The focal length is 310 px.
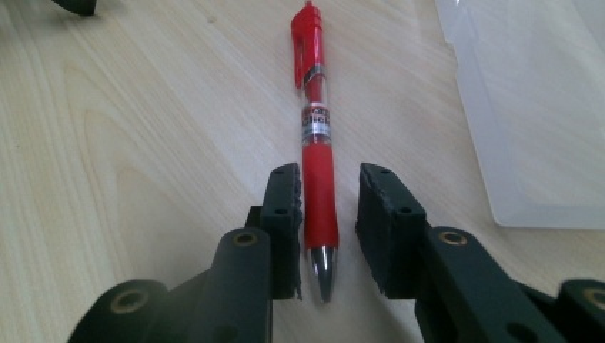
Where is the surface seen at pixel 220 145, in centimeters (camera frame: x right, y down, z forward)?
(-3.4, -1.2, 13.2)

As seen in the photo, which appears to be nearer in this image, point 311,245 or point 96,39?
point 311,245

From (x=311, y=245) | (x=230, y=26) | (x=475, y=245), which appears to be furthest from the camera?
(x=230, y=26)

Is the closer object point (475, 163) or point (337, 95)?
point (475, 163)

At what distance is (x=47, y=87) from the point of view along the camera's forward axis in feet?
0.52

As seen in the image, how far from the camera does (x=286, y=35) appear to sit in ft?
0.54

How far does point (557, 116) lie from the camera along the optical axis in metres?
0.13

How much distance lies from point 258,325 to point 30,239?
12.0 centimetres

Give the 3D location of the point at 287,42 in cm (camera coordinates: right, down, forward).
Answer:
(-0.7, -6.8, 16.2)

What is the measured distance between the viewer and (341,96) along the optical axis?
140 mm

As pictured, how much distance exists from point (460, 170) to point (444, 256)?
0.217ft

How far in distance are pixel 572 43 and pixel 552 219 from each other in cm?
9.6

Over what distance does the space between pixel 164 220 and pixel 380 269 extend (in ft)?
0.27

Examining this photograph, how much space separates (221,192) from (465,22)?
149 mm

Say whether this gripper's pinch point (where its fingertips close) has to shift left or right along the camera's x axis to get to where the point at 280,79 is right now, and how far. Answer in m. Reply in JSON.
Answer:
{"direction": "left", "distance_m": 0.019}

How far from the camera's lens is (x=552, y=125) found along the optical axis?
0.12 metres

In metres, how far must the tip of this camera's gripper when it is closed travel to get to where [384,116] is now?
0.05

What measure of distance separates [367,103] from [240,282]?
0.10m

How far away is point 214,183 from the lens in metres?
0.12

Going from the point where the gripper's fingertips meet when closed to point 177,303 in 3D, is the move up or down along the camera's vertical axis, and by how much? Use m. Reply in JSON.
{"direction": "down", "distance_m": 0.017}

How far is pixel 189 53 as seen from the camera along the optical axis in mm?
164

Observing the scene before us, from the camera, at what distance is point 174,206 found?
0.12 metres

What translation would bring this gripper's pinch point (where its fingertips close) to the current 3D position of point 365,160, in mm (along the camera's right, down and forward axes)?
(17, -13, 11)

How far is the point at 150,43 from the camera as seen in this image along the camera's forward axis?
17.0cm

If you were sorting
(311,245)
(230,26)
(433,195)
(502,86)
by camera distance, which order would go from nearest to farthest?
1. (311,245)
2. (433,195)
3. (502,86)
4. (230,26)

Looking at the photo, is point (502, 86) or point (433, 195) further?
point (502, 86)

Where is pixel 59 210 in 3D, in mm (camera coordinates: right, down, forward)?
(-97, 15, 123)
